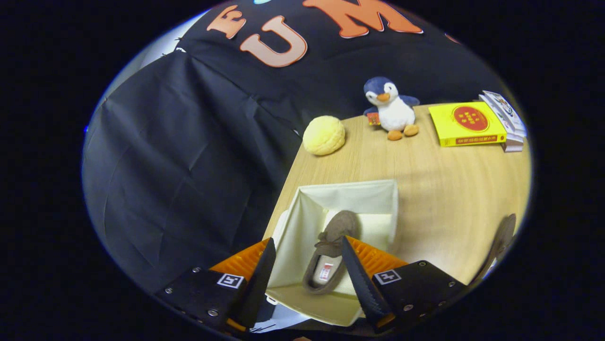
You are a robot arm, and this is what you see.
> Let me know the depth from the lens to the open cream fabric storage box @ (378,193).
23.7cm.
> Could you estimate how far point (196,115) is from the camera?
60.6cm.
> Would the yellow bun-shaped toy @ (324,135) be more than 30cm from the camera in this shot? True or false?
True.
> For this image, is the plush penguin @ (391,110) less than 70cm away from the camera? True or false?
True.
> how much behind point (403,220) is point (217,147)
43.7cm.
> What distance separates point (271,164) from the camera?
100.2cm.
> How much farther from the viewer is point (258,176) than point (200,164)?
27.7cm.
